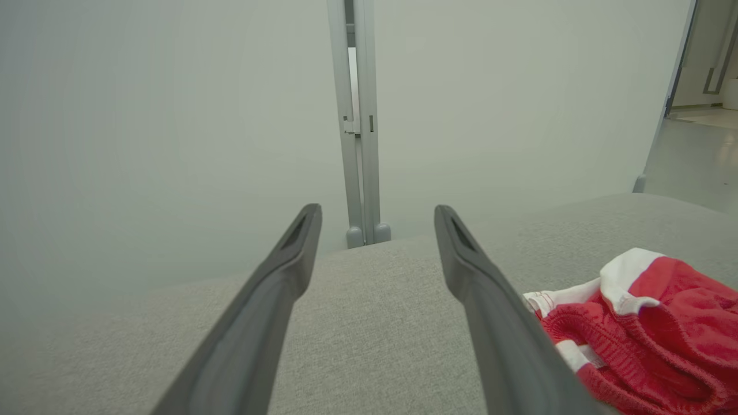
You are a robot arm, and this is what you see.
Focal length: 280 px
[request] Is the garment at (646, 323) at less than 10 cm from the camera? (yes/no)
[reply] No.
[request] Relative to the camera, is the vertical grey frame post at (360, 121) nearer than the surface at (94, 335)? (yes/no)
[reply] No.
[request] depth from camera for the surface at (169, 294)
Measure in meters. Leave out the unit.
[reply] 0.314
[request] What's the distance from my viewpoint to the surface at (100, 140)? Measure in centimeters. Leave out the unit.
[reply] 48.1
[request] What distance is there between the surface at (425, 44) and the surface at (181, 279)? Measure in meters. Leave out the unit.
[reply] 0.720
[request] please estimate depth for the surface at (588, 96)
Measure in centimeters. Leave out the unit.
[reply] 72.2
